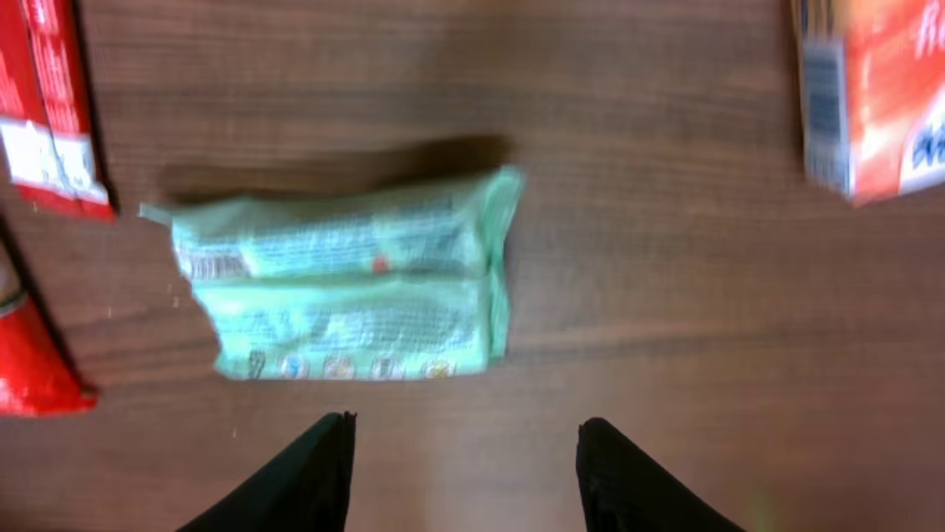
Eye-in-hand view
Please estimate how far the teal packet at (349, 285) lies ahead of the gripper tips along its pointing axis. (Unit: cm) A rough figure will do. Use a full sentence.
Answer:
The fingertips would draw even with the teal packet at (349, 285) after a forward move of 7 centimetres.
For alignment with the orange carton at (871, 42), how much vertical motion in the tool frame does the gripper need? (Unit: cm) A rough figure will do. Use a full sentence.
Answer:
Looking through the wrist camera, the vertical separation between the gripper's forward line and the orange carton is 7 centimetres up.
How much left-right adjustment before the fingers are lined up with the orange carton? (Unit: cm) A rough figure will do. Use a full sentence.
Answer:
Measured left/right from the fingertips, the orange carton sits 10 centimetres right.
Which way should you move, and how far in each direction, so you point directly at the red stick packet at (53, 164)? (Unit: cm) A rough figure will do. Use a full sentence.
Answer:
You point straight at the red stick packet at (53, 164) after moving 14 centimetres left and 3 centimetres up.
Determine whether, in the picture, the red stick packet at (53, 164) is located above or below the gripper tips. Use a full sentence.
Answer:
The red stick packet at (53, 164) appears above the gripper tips in the picture.
